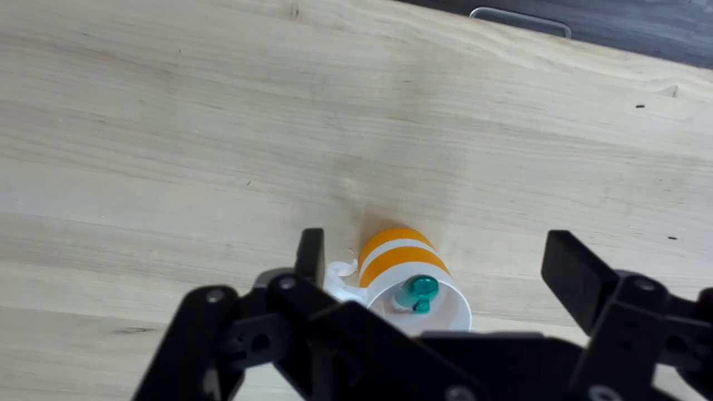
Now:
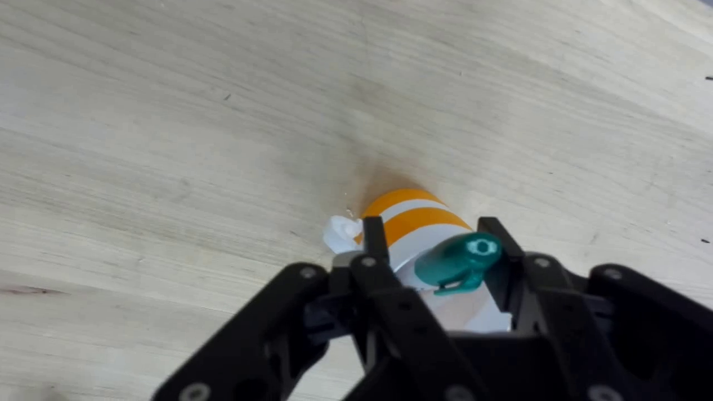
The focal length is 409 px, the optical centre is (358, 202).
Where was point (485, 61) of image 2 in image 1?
[437, 126]
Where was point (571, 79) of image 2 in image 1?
[512, 127]
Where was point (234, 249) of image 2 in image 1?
hidden
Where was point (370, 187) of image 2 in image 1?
[364, 231]
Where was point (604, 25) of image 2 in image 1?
[532, 83]
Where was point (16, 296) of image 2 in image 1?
[127, 335]
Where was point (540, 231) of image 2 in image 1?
[513, 248]
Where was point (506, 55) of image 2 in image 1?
[454, 119]
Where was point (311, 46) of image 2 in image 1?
[302, 139]
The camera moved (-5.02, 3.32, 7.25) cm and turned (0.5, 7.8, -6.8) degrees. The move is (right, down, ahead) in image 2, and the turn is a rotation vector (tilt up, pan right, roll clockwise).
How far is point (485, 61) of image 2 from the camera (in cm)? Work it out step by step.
In image 1: (437, 126)
Lens distortion: small
With the camera's turn undone = (437, 126) rotated by (-0.5, -7.8, 6.8) degrees = (388, 137)
Parallax in x = 388 - 485 = -97 px
Pixels from centre = 388 - 358 = 30 px
Depth = (focal length × move right - pixels from centre × move ahead) / parallax = (409 × (-5.02) - 30 × 7.25) / (-97) = (-2053.18 - 217.5) / (-97) = -2270.68 / (-97) = 23.4 cm
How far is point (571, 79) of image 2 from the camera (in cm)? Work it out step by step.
In image 1: (512, 127)
Lens distortion: small
With the camera's turn undone = (512, 127) rotated by (-0.5, -7.8, 6.8) degrees = (458, 148)
Parallax in x = 458 - 571 = -113 px
Pixels from centre = 458 - 358 = 100 px
Depth = (focal length × move right - pixels from centre × move ahead) / parallax = (409 × (-5.02) - 100 × 7.25) / (-113) = (-2053.18 - 725) / (-113) = -2778.18 / (-113) = 24.6 cm
